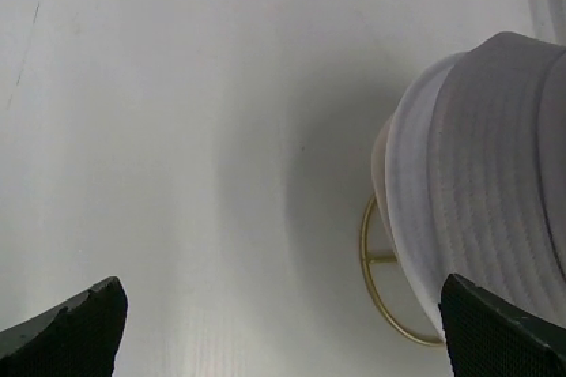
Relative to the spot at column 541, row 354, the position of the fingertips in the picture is higher.
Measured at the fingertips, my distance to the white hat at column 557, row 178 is 163 mm.
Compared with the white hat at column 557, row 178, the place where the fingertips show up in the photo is lower.
